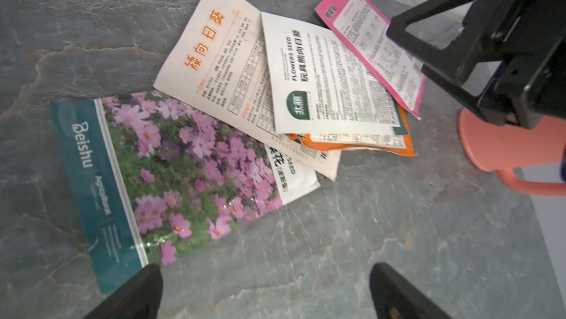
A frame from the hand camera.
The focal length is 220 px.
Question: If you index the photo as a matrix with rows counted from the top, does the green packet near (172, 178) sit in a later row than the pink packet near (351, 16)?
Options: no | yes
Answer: yes

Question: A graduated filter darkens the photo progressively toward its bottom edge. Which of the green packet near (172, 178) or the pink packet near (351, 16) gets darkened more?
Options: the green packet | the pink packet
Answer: the green packet

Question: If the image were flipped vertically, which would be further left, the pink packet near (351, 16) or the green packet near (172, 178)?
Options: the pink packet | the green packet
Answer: the green packet

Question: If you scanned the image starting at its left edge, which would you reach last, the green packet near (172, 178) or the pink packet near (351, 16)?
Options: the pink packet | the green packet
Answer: the pink packet

